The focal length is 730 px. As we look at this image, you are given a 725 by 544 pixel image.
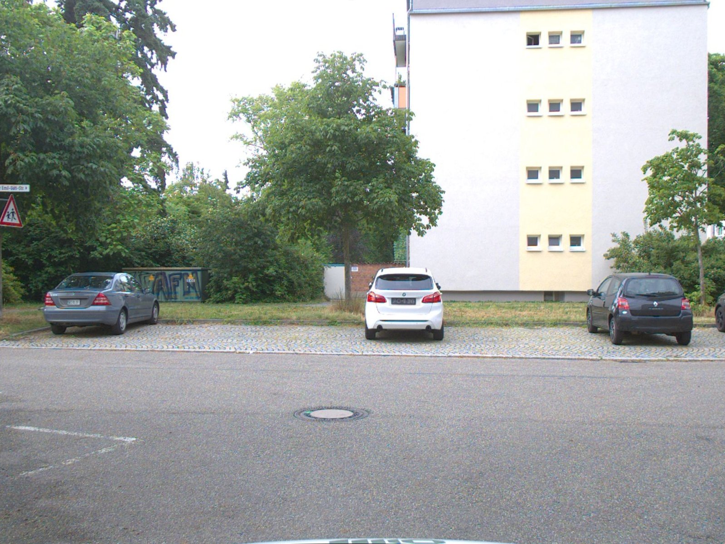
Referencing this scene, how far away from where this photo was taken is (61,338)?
1636 cm

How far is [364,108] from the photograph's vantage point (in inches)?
864

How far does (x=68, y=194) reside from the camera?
62.4 ft

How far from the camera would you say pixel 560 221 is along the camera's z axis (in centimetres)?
3143

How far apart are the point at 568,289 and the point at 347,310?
13.3 m

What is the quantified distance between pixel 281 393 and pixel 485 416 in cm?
248

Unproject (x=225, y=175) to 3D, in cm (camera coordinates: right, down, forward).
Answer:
(-1280, -862, 6795)

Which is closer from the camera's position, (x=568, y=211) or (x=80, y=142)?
(x=80, y=142)

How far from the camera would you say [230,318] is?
66.8 ft

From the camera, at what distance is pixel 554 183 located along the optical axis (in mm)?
31430

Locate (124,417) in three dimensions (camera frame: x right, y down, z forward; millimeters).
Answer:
(-2335, 1360, 7152)

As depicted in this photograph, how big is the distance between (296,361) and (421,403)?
4241 mm

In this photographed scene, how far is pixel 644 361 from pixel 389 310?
5.44 m

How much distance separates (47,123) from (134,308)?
5144mm

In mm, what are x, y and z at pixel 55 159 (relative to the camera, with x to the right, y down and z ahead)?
(-7189, -2508, 16977)

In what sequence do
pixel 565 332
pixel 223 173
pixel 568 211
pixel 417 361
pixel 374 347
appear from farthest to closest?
pixel 223 173 → pixel 568 211 → pixel 565 332 → pixel 374 347 → pixel 417 361

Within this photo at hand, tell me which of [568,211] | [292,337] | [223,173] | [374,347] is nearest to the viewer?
[374,347]

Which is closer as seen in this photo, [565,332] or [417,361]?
[417,361]

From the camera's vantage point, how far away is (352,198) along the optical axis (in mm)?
21226

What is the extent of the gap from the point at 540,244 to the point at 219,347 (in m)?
19.9

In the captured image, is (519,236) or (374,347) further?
(519,236)

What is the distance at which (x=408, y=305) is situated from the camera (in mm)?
16146

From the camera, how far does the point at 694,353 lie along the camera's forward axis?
46.9 feet
